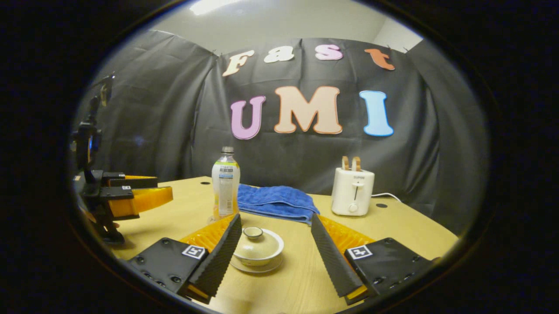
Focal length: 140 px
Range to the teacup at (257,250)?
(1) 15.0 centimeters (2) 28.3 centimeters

(1)

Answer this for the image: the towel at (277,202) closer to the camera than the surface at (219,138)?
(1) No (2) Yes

(2)

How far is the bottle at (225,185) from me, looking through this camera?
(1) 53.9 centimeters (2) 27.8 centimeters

(2)

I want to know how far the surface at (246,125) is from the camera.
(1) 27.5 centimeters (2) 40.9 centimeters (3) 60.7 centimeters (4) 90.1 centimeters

(4)

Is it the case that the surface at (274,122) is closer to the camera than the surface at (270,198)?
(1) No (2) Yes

(1)

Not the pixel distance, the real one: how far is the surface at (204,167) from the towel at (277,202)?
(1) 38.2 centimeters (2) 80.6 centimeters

(2)

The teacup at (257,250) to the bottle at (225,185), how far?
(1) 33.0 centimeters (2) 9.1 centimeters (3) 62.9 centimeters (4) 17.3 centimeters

(4)

